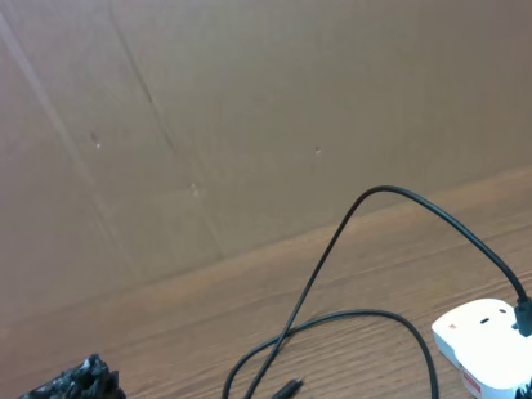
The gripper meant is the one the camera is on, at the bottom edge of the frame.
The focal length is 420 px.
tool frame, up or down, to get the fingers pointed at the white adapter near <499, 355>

down

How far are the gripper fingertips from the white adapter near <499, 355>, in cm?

20.2

